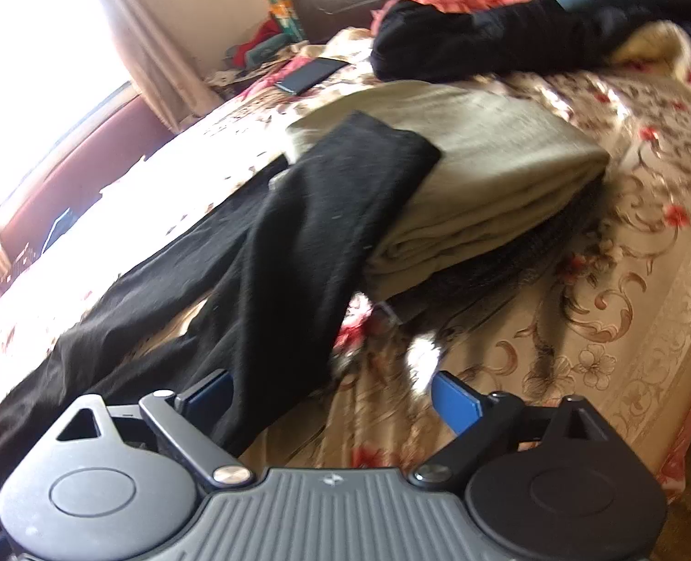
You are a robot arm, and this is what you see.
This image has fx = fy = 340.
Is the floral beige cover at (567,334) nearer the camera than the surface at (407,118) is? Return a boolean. true
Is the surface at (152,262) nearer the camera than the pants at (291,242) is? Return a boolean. false
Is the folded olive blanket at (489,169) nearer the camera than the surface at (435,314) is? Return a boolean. true
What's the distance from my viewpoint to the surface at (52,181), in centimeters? approximately 145.0 centimeters
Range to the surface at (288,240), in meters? approximately 0.191 meters
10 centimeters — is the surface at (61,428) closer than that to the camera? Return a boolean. true
